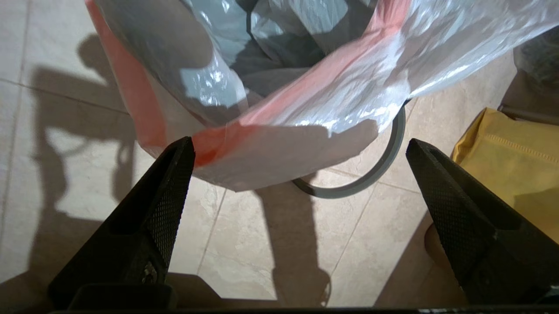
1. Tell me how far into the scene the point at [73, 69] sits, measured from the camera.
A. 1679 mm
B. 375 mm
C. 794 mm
B.
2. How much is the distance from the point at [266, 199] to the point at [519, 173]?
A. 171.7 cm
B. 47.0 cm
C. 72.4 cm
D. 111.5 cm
B.
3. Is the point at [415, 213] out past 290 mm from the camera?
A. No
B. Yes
B.
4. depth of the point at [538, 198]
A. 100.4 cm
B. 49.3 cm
B.
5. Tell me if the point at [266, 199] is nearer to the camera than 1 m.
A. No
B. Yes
B.
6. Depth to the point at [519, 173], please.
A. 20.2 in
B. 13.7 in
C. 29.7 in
A.
